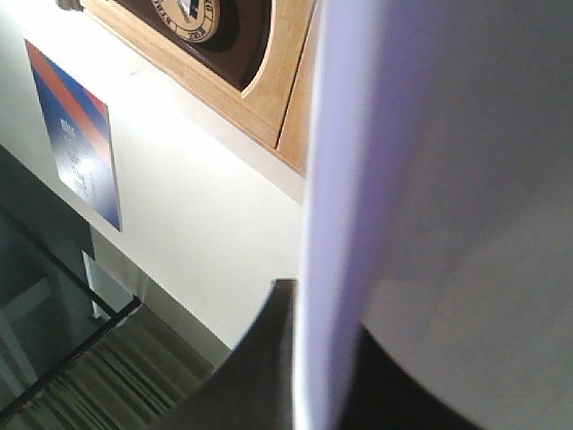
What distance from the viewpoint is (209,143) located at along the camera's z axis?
1.071 meters

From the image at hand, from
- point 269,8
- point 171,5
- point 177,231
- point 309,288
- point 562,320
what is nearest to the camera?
point 309,288

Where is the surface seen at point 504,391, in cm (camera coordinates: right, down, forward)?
(15.8, 12.7, 37.3)

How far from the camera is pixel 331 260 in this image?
150 millimetres

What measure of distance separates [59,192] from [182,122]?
97.2 cm

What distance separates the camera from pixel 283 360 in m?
0.086

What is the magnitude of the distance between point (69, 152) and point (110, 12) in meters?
0.649

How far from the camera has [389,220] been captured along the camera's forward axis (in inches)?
9.31

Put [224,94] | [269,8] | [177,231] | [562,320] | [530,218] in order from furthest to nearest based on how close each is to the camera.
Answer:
[177,231] → [224,94] → [269,8] → [562,320] → [530,218]

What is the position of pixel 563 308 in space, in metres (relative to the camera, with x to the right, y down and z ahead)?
(0.163, 0.055, 0.302)

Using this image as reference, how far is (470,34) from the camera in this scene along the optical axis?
24.5cm

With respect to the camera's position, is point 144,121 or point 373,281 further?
point 144,121

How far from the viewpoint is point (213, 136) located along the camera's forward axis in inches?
41.09

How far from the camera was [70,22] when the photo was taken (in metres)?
1.140

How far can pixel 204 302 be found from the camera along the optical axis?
1.607 m

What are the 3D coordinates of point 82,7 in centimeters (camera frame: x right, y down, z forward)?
(-42.8, -43.8, 106.8)

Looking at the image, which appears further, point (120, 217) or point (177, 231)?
point (120, 217)

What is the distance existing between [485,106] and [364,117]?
10.2cm

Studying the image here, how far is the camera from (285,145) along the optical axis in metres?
0.938

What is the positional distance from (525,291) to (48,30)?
1.247 m

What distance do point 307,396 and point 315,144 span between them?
0.060 metres

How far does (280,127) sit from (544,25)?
67.7 centimetres

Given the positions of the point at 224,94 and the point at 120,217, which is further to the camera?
the point at 120,217
